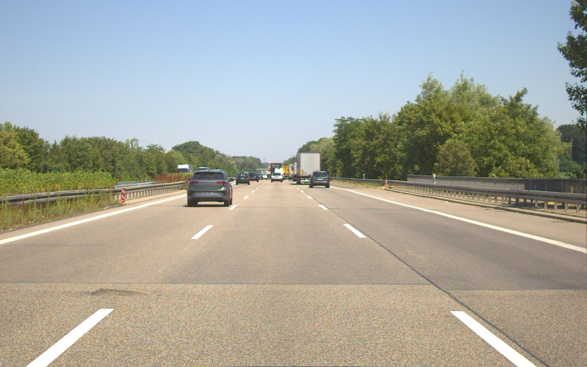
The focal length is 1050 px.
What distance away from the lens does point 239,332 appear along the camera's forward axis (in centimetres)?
995

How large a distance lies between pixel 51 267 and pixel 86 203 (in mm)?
23249

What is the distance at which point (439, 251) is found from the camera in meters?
19.8

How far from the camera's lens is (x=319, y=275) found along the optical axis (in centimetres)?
1547

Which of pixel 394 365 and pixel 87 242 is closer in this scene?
pixel 394 365

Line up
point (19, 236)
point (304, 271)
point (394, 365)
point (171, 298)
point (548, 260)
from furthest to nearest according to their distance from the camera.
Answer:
point (19, 236) > point (548, 260) > point (304, 271) > point (171, 298) > point (394, 365)

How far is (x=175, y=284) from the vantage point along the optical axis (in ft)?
45.9

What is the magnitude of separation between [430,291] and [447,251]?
651cm

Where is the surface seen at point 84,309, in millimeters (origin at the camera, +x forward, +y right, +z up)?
(11501, -2275, -1413)

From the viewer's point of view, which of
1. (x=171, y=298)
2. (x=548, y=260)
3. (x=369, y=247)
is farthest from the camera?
(x=369, y=247)

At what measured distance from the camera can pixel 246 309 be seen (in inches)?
457

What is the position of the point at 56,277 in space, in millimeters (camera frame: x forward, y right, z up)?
(14852, -3332, -1376)

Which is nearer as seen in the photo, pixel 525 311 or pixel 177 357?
pixel 177 357

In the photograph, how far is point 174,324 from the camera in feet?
34.2

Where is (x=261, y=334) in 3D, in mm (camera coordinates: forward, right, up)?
(9854, -278, -1445)

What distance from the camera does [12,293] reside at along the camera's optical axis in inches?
506

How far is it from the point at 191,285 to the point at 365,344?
5.19m

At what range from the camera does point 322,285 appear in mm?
14140

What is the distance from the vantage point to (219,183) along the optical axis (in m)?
41.8

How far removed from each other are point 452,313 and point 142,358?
161 inches

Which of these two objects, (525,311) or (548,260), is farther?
(548,260)

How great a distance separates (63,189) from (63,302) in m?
25.2

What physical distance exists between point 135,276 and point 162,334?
17.8 feet
